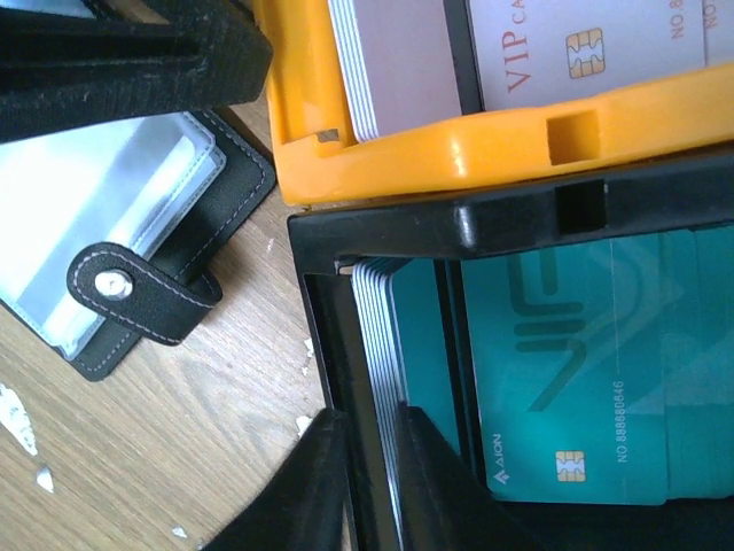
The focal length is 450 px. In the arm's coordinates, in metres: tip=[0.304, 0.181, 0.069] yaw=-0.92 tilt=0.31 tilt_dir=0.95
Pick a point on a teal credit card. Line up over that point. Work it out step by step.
Teal credit card: pixel (602, 344)
Spot straight below the gripper: (373, 421)
Error right in the picture ~ 0.065 m
Error up in the picture ~ 0.006 m
Picture right, in the arm's axes = (cos(yaw), sin(yaw)) = (cos(-0.92), sin(-0.92)) = (0.606, -0.796)
Picture up, in the arm's axes = (-sin(yaw), cos(yaw)) = (0.796, 0.606)
Move = error right * picture right + error up * picture up = 0.065 * (0.606, -0.796) + 0.006 * (0.796, 0.606) = (0.044, -0.048) m
Goal = tip + move = (0.304, 0.181) + (0.044, -0.048) = (0.348, 0.133) m
Distance to move = sqrt(0.044**2 + (-0.048)**2) = 0.065 m
Already lined up (within 0.02 m)? 0.065 >= 0.02, so no
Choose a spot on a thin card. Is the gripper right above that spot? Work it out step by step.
Thin card: pixel (544, 52)
Spot straight below the gripper: (373, 421)
Error right in the picture ~ 0.044 m
Error up in the picture ~ 0.088 m
Picture right, in the arm's axes = (cos(yaw), sin(yaw)) = (cos(-0.92), sin(-0.92)) = (0.606, -0.796)
Picture up, in the arm's axes = (-sin(yaw), cos(yaw)) = (0.796, 0.606)
Move = error right * picture right + error up * picture up = 0.044 * (0.606, -0.796) + 0.088 * (0.796, 0.606) = (0.097, 0.018) m
Goal = tip + move = (0.304, 0.181) + (0.097, 0.018) = (0.401, 0.199) m
Distance to move = sqrt(0.097**2 + 0.018**2) = 0.099 m
Lined up (within 0.02 m)? 0.099 >= 0.02, so no
